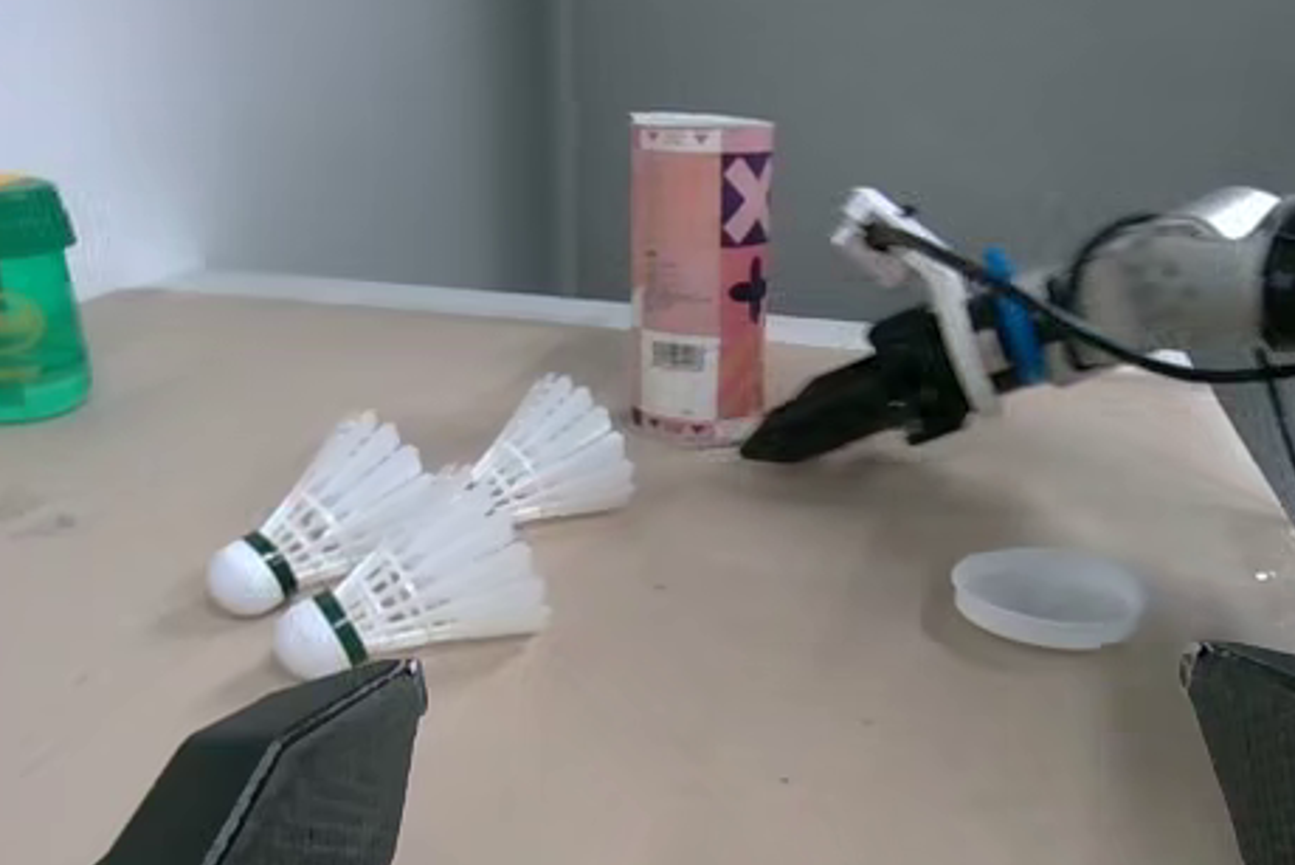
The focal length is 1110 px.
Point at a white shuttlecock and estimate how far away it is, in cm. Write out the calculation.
Position in the image: (361, 477)
Edges: (235, 612), (398, 437)
Size in the image = √((398 - 235)² + (612 - 437)²) = 239 px
Physical size ≈ 7.9 cm
Depth = focal length · physical size / size in the image = 1110 · 7.9 / 239 = 36.7 cm
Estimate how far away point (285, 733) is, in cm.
7.7
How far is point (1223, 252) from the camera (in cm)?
40.2
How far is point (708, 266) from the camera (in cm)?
50.2
